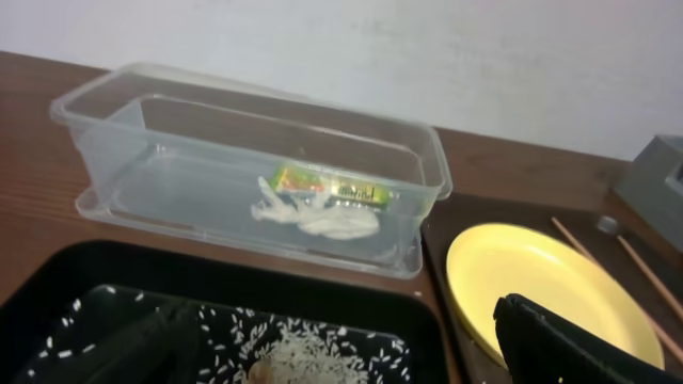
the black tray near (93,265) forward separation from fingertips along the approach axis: 12.5 centimeters
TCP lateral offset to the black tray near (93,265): 17.8 centimeters to the left
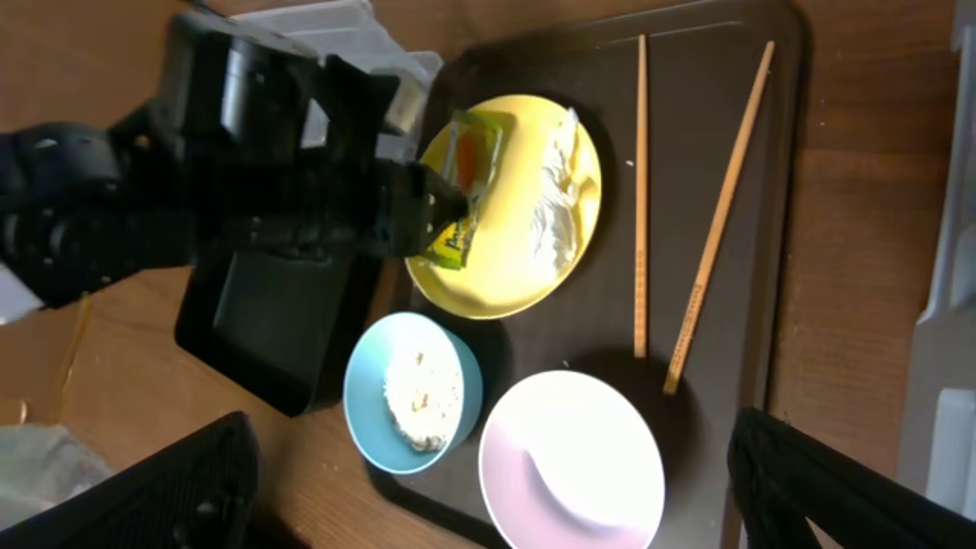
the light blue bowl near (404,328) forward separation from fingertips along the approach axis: 27.4 centimeters
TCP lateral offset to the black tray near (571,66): 6.9 centimeters to the right
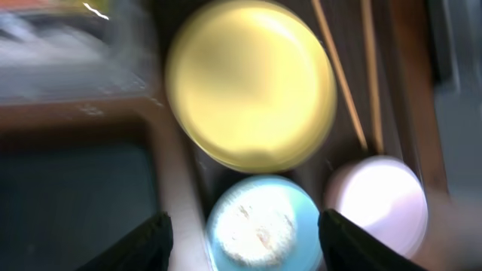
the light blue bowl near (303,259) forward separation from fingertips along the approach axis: 12.1 centimeters
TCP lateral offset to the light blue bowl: 7.1 centimeters to the right
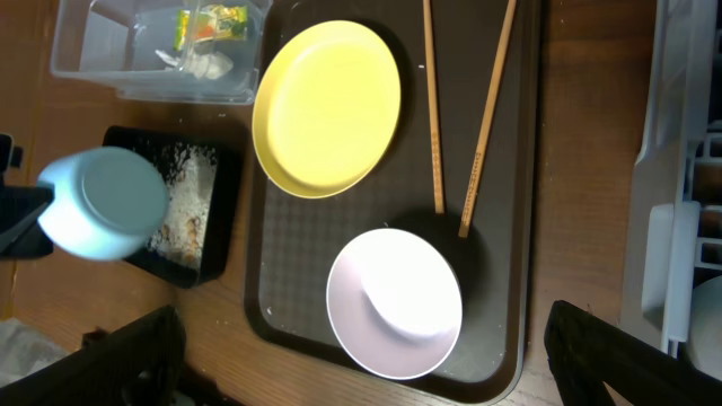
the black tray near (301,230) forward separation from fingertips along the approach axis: 27.9 centimeters
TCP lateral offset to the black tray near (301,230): 6.3 centimeters to the left
